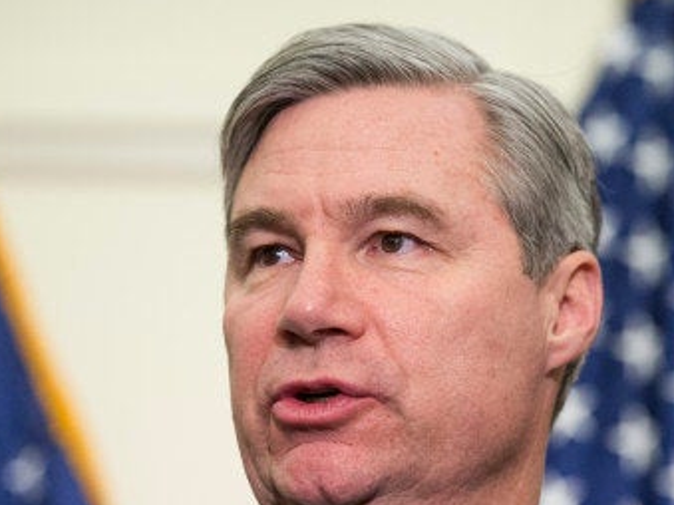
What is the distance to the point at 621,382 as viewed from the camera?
20.2 ft

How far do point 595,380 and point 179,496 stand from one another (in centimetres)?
88

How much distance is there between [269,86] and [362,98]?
0.11 meters

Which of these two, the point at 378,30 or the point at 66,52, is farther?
the point at 66,52

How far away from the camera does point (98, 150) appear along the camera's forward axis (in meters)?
6.40

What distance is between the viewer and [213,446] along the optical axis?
20.5 feet

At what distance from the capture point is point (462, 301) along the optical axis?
2.88 metres

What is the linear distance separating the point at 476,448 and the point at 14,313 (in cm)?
321

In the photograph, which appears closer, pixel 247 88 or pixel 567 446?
pixel 247 88

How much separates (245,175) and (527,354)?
0.35 meters

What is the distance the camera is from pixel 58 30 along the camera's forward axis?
6.48 m

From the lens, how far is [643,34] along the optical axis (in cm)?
649

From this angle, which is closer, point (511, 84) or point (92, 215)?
point (511, 84)

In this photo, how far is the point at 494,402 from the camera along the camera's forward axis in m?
2.93

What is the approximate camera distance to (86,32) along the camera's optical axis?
648 centimetres

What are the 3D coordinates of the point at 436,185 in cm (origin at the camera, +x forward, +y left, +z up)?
(294, -10, 6)

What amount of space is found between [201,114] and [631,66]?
36.1 inches

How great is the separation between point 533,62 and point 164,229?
0.91 m

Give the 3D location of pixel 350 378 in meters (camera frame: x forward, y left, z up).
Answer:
(2.75, -0.01, -0.11)

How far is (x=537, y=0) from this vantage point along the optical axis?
22.0 feet

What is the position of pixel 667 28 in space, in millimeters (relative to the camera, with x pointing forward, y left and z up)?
(6500, -706, 478)
